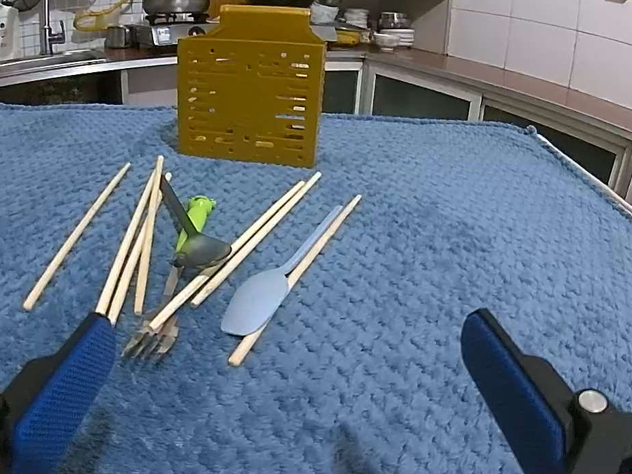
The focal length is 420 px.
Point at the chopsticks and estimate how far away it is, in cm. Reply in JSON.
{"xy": [70, 242], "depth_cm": 27.7}
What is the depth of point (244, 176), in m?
0.414
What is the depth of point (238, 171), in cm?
42.1
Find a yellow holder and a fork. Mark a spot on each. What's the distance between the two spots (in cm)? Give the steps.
Yellow holder: pixel (251, 97), depth ≈ 42.0 cm
Fork: pixel (149, 342), depth ≈ 20.7 cm
Gap in the image plane ≈ 18.0 cm
Depth gap = 42.0 - 20.7 = 21.3 cm
Total distance = √(gap in the image plane² + depth gap²) = √(18.0² + 21.3²) = 27.9 cm
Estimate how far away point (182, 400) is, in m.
0.175
